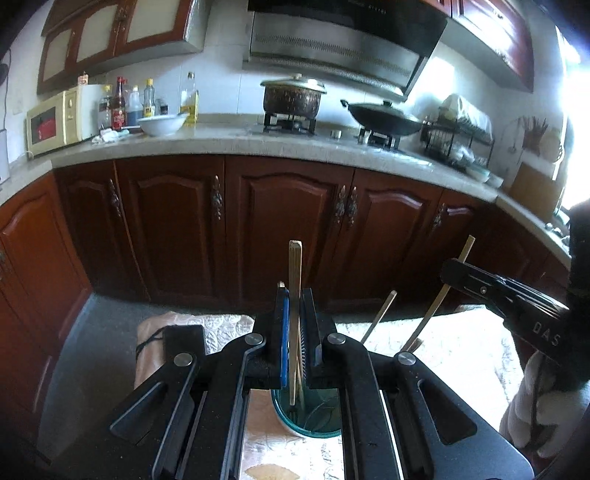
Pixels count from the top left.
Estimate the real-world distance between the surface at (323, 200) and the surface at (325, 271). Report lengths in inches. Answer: 12.2
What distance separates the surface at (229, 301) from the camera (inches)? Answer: 37.4
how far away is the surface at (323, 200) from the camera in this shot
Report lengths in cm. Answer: 72.4
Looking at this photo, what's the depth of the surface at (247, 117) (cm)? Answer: 100.5
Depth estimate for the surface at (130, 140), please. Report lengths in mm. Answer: 558
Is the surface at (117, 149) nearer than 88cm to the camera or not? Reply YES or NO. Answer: YES
